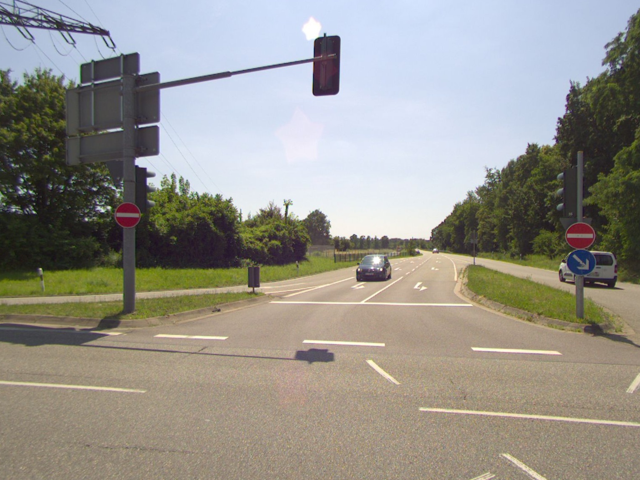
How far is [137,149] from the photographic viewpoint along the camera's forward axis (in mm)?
11136

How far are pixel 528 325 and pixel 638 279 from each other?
2225 cm

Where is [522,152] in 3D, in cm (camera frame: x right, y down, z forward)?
(3253, -1353, 7280)

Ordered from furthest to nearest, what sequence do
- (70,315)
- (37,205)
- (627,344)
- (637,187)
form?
1. (637,187)
2. (37,205)
3. (70,315)
4. (627,344)

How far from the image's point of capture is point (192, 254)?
30586mm

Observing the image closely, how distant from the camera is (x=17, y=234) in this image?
22692 mm

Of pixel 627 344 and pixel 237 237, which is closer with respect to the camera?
pixel 627 344

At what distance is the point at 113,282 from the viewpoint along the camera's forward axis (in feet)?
67.1

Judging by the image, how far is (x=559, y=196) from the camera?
11042 millimetres

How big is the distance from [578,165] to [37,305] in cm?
4683

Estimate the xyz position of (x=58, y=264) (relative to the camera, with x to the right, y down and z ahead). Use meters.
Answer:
(-14.34, 1.28, 24.30)

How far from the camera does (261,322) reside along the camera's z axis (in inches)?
387

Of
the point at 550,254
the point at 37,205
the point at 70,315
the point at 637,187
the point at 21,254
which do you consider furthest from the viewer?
the point at 550,254

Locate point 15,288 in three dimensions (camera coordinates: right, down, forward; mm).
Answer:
(-12042, 1827, 17495)

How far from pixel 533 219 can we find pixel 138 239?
5029cm

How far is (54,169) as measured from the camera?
29.6 m

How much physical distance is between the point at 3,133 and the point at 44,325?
796 inches

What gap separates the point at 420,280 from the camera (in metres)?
22.9

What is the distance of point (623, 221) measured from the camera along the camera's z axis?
31.3 meters

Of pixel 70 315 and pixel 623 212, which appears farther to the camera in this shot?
pixel 623 212

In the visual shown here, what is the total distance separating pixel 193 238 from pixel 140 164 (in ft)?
67.5

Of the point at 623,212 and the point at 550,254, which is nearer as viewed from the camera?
the point at 623,212

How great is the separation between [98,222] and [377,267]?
19185 mm
